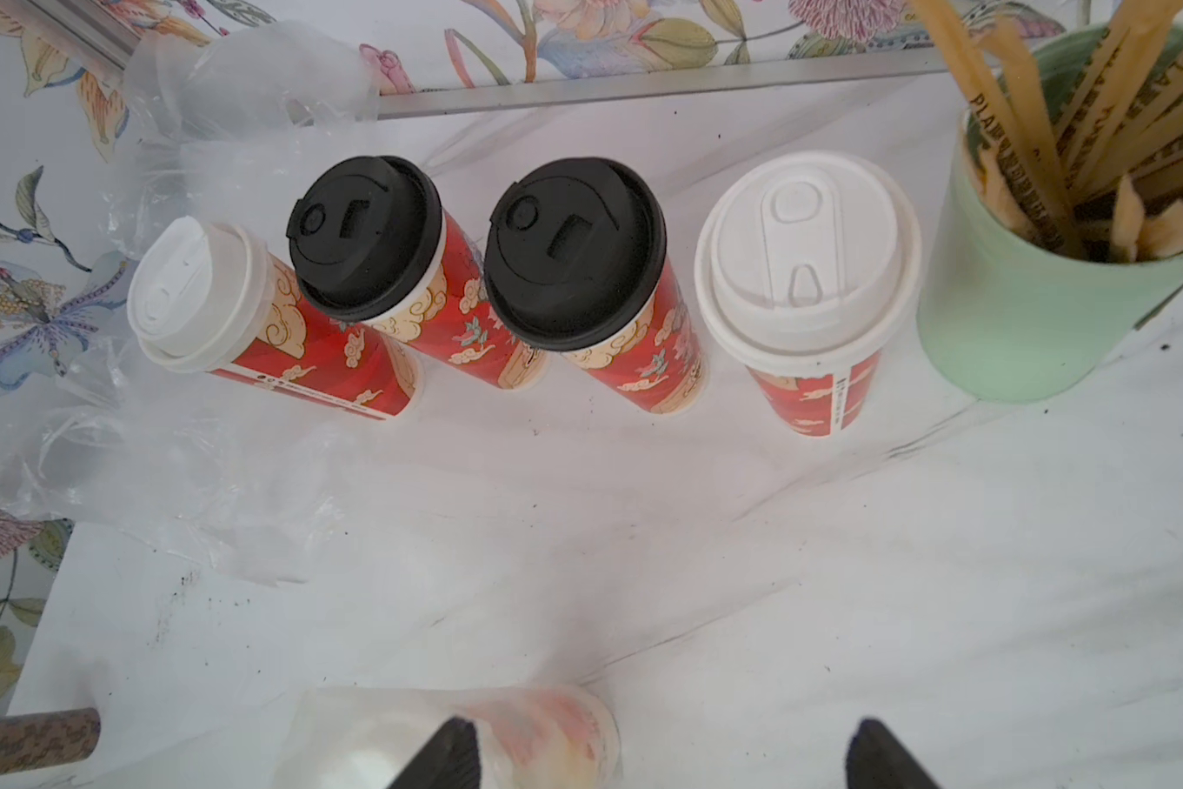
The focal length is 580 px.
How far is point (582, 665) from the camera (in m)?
0.390
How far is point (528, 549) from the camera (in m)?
0.423
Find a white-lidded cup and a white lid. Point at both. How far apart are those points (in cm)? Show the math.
White-lidded cup: pixel (808, 253), depth ≈ 21.8 cm
White lid: pixel (200, 292), depth ≈ 32.2 cm
Offset across the image ≈ 30.9 cm
Depth offset = 32.2 − 21.8 = 10.4 cm
Straight-line distance = √(offset across the image² + depth offset²) = √(30.9² + 10.4²) = 32.6 cm
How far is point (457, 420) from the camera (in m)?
0.469
